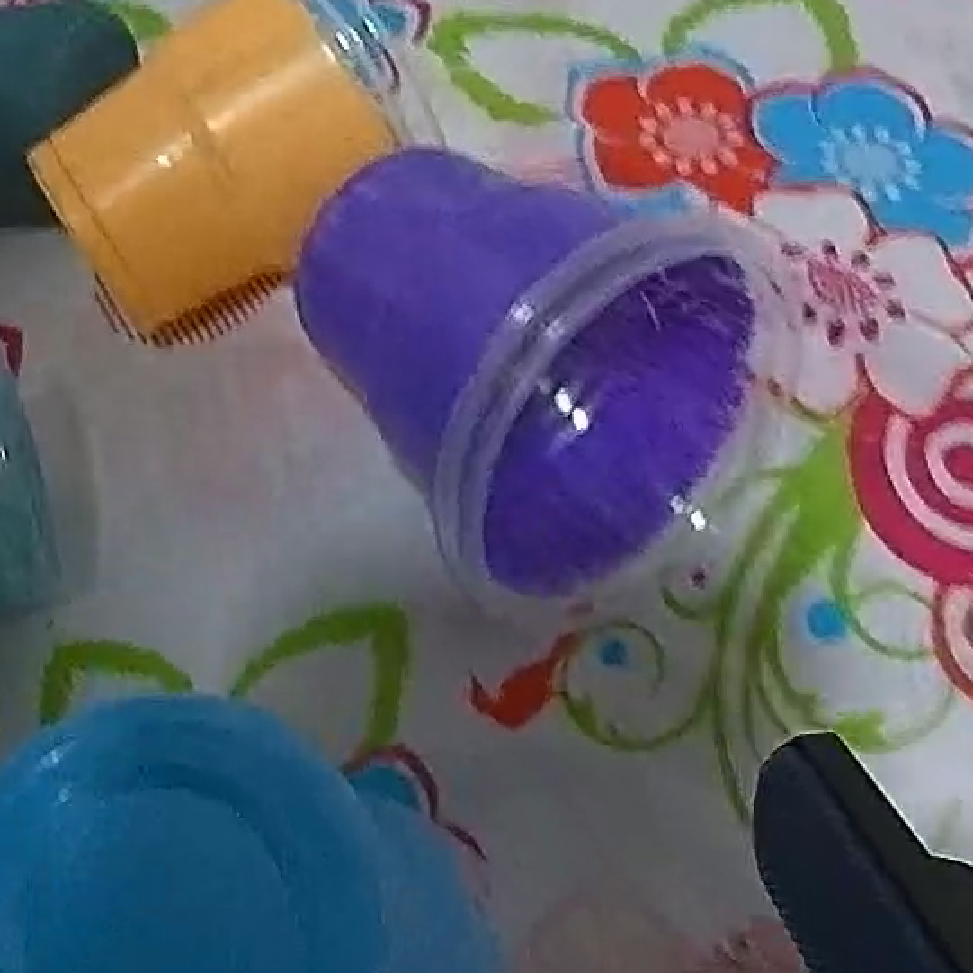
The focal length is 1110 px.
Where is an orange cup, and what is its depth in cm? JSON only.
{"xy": [193, 178], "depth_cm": 23.5}
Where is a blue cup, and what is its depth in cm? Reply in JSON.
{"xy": [223, 957], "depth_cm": 10.7}
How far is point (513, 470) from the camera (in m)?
0.20
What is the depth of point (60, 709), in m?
0.22
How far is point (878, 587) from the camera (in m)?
0.20
